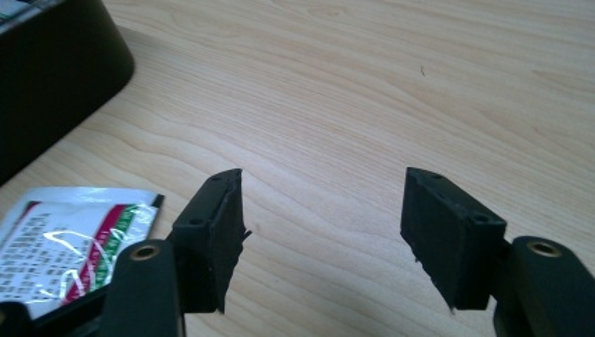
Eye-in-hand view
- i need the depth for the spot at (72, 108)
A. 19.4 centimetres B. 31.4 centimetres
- A
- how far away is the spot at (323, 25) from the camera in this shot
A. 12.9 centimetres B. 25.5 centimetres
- B
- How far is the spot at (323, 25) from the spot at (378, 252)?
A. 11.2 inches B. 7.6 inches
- B
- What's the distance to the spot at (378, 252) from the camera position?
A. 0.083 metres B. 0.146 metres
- B
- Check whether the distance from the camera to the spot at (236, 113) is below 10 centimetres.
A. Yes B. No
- B
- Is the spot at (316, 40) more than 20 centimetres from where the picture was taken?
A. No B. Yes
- B
